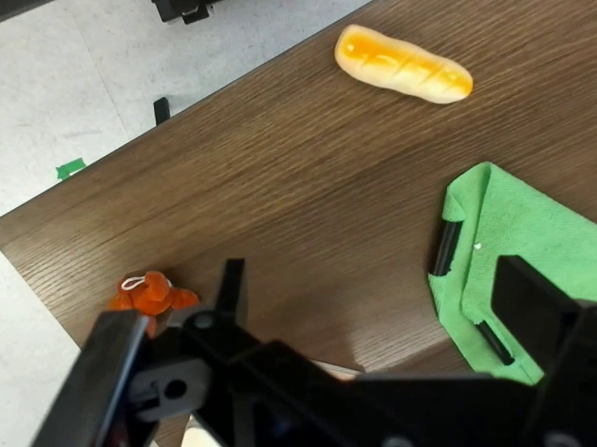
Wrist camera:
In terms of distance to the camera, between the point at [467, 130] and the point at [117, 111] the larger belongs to the point at [117, 111].
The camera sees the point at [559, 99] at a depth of 33.0 centimetres.
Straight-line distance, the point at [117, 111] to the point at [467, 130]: 95.1 centimetres.
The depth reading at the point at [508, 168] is 34.7 centimetres.
